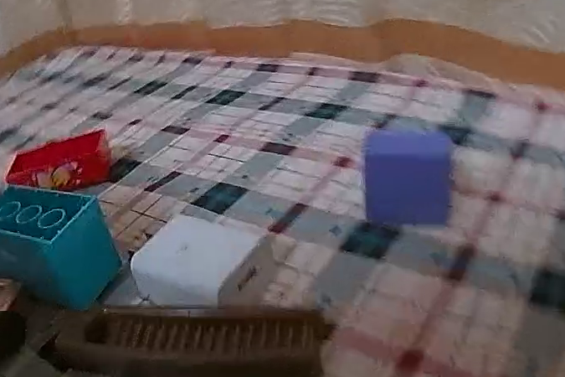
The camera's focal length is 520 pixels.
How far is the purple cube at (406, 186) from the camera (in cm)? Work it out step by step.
True size ≈ 4.2 cm
Endpoints: (406, 224), (408, 130)
Apparent size = √((408 − 406)² + (224 − 130)²) = 94 px
Depth = focal length × true size / apparent size = 520 × 4.2 / 94 = 23.2 cm
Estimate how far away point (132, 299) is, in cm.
20.6
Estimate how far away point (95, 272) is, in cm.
20.0
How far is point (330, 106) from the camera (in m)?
0.34
